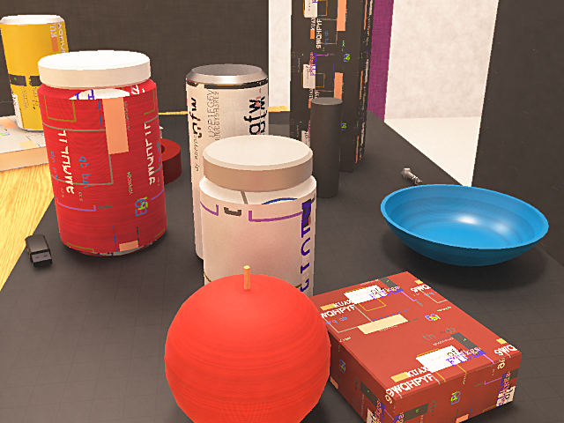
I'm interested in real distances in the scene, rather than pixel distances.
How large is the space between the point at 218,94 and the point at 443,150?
9.831 feet

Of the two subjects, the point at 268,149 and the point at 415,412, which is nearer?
the point at 415,412

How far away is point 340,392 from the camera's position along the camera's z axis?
0.29m

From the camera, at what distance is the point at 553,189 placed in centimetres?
84.6

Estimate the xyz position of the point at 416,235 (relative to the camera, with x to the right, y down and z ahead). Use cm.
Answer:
(9.1, 1.6, 38.8)

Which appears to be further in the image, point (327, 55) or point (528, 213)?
point (327, 55)

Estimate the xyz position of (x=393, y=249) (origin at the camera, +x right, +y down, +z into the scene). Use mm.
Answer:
(84, 29, 434)

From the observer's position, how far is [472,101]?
3.85m

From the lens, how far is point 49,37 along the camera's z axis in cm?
61.7

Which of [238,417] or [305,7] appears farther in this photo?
[305,7]

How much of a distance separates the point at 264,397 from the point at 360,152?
43.7 cm

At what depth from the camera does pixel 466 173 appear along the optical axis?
2.84 meters

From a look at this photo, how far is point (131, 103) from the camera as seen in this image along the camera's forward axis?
0.38m

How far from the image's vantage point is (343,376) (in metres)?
0.28

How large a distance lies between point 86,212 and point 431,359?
10.01 inches

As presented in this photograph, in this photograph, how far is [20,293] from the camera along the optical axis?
0.37 m

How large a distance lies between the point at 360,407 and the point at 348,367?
0.02 metres
